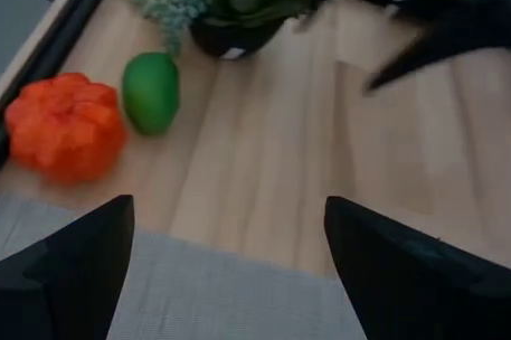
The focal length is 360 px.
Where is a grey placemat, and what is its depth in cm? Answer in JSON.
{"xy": [209, 300], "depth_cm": 24.0}
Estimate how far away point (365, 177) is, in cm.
30.8
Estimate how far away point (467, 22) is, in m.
0.180
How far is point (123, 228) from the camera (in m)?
0.093
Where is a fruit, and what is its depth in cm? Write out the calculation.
Pixel: (150, 81)
Edge pixels: (150, 53), (150, 134)
Apparent size = 134 − 53 = 81 px
Physical size ≈ 6.2 cm
Distance from the camera = focal length × physical size / apparent size = 360 × 6.2 / 81 = 27.6 cm
